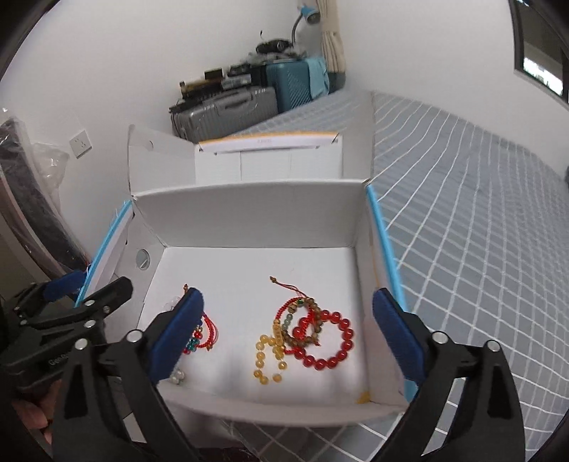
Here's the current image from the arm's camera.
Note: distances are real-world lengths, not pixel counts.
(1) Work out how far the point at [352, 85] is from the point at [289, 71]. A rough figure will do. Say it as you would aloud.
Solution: eighteen inches
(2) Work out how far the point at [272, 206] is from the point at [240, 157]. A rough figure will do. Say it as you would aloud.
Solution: ten inches
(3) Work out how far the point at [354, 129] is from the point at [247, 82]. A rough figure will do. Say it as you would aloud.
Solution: thirty inches
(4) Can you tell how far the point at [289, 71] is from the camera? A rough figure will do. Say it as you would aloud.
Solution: thirty-three inches
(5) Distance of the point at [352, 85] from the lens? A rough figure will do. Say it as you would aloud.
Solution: forty-two inches
